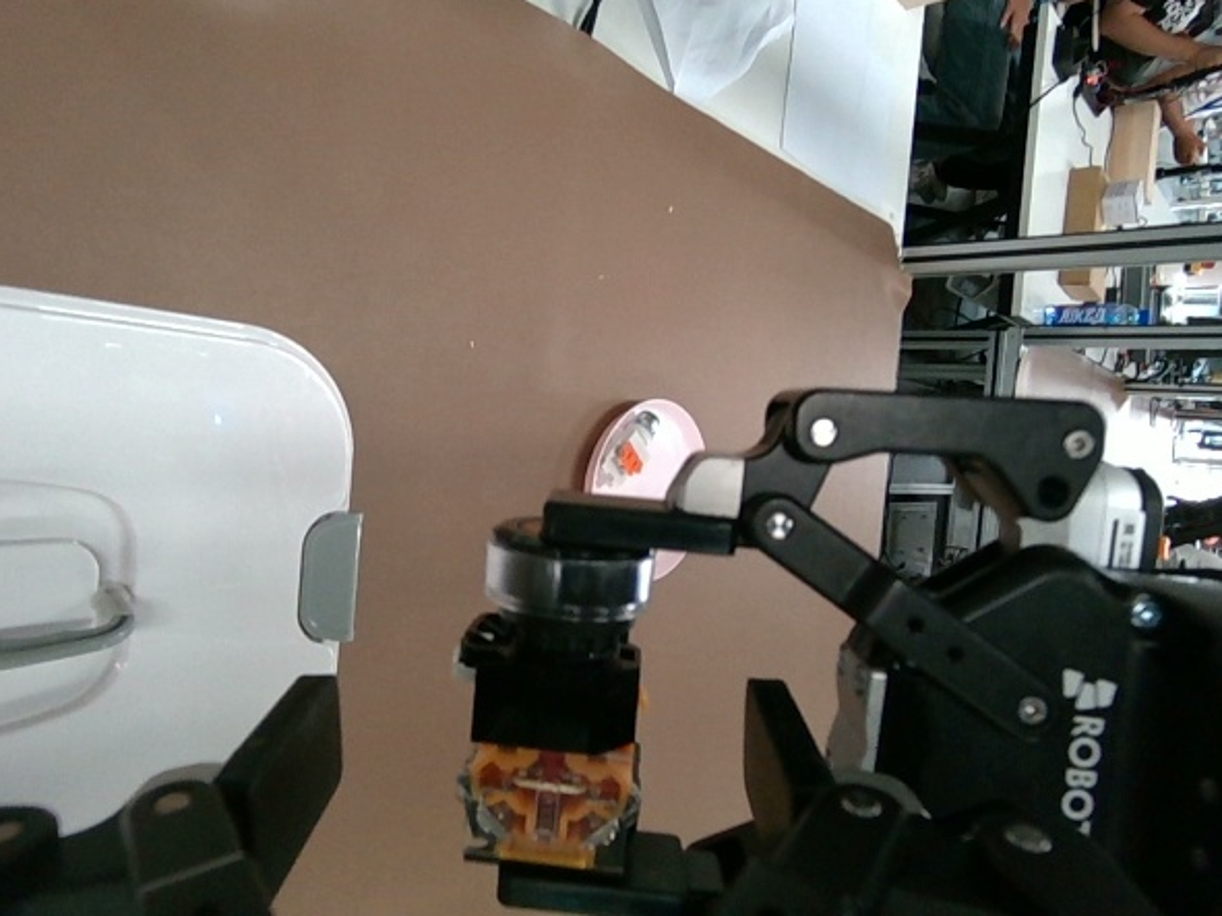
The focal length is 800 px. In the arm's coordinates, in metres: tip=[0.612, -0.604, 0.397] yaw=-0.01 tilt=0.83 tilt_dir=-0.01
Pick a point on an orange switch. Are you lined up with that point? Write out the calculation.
Orange switch: pixel (548, 722)
Where the gripper would land, going straight down: (541, 731)
Gap right in the picture ≈ -0.007 m
Gap up in the picture ≈ 0.007 m
Picture right, in the arm's axes = (cos(yaw), sin(yaw)) = (cos(-0.01), sin(-0.01)) = (1.000, -0.010)
Picture up, in the arm's axes = (-sin(yaw), cos(yaw)) = (0.010, 1.000)
Move = gap right × picture right + gap up × picture up = -0.007 × (1.000, -0.010) + 0.007 × (0.010, 1.000) = (-0.007, 0.007) m
Target = tip + move = (0.612, -0.604) + (-0.007, 0.007) = (0.605, -0.597) m
Distance to move = √((-0.007)² + 0.007²) = 0.010 m
Lined up (within 0.02 m)? 0.010 < 0.02, so yes
